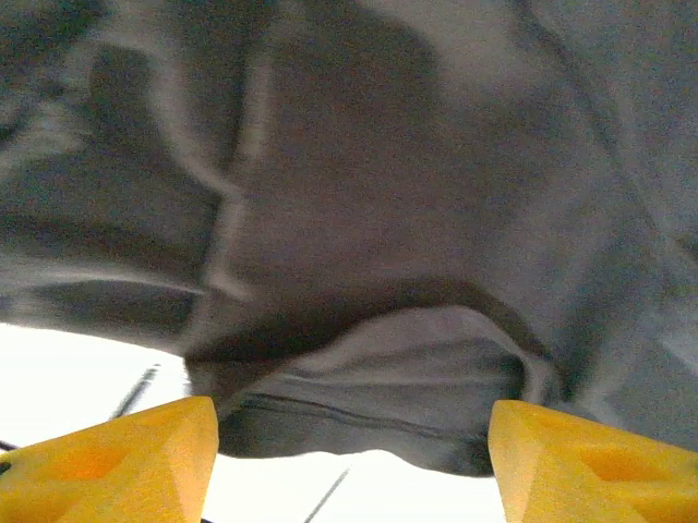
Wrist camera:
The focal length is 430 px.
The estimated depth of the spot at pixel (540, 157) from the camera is 7.2 in.
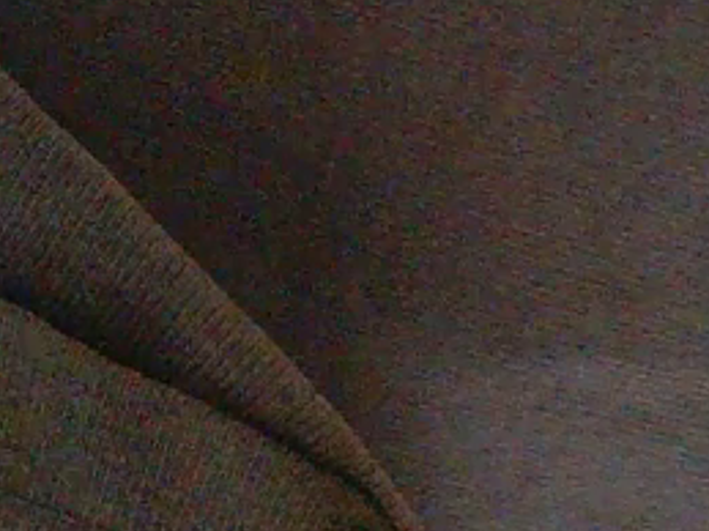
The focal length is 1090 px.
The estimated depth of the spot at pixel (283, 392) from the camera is 4.2 in.
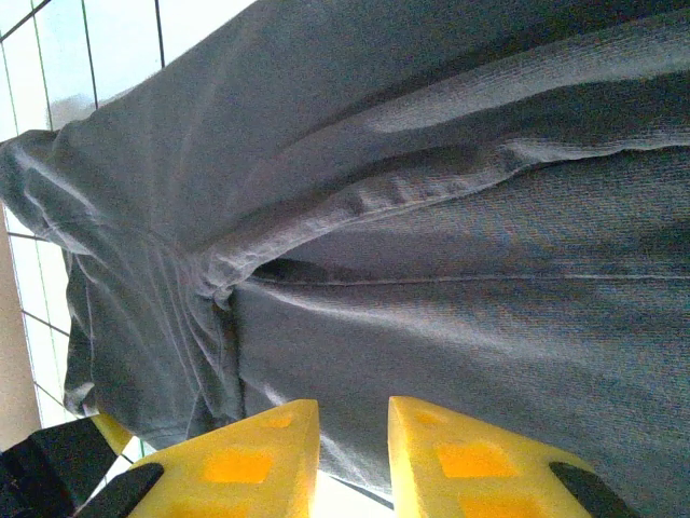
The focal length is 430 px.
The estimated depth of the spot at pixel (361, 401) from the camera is 7.4 in.
